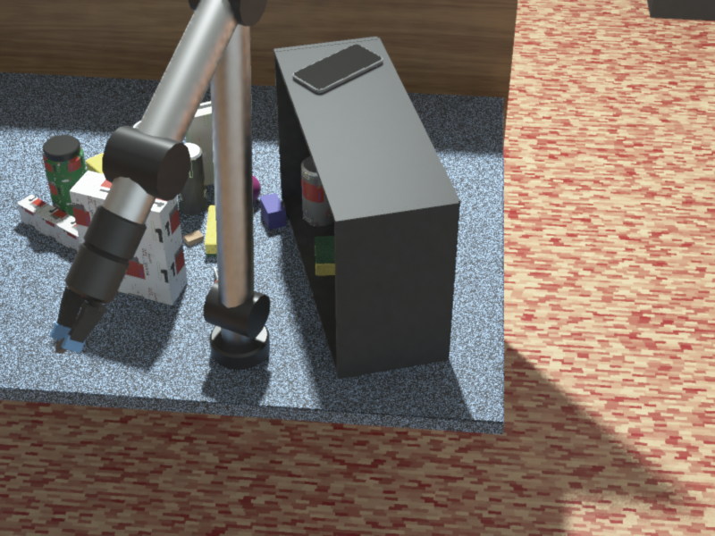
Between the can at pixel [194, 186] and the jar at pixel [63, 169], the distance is 0.24 m.
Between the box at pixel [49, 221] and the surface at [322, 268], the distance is 0.51 m.
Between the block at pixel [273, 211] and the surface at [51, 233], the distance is 0.41 m.
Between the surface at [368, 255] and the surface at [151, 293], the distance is 0.47 m.
